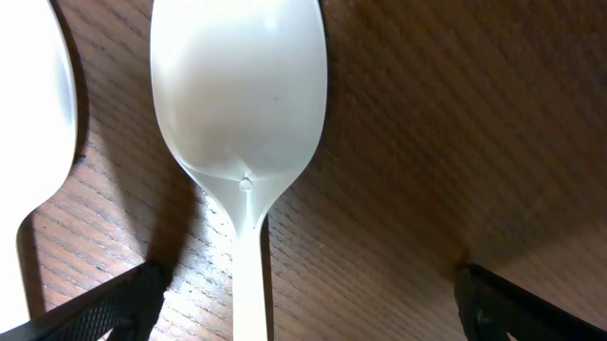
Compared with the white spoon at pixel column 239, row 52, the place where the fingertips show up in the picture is lower.
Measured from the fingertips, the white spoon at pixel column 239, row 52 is 6.7 cm away.
